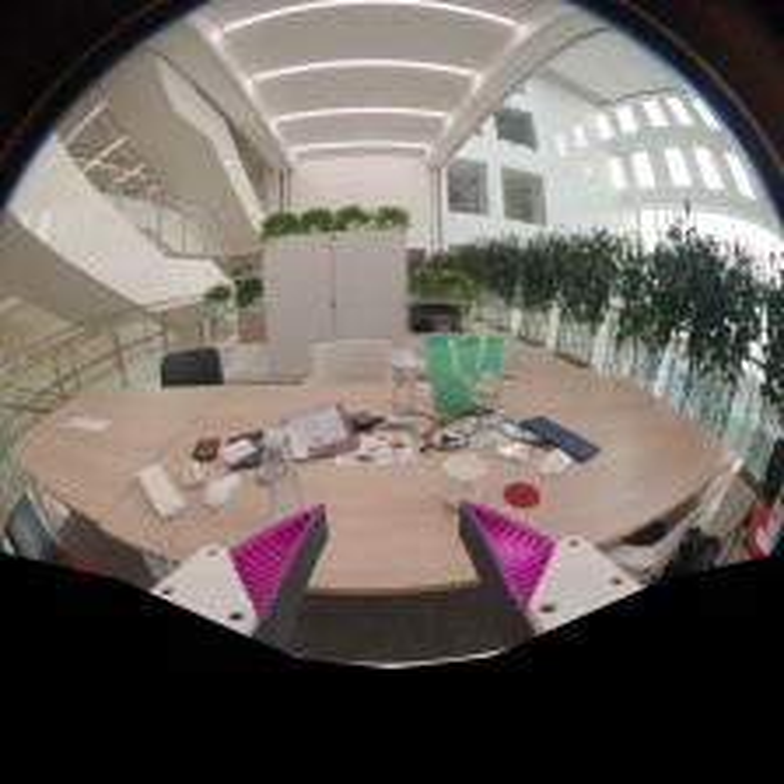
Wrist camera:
Query: If I'm looking through this camera, how far away is the dark keyboard? Give it in metres. Reply in plain English.
Result: Estimated at 0.810 metres.
Query: Judging by the image, how wide do you think the green bag at pixel (467, 372) is? Give it in metres. Reply in plain English.
Result: Around 0.230 metres, I'd say.
Query: How distant is the dark keyboard at pixel (568, 442) from the green bag at pixel (467, 372)? Give it in metres. Reply in plain English.
Result: Around 0.410 metres, point to point.
Query: Estimate the distance between the camera and the green bag at pixel (467, 372). Give it in metres. Reply in plain English.
Result: Maybe 1.010 metres.
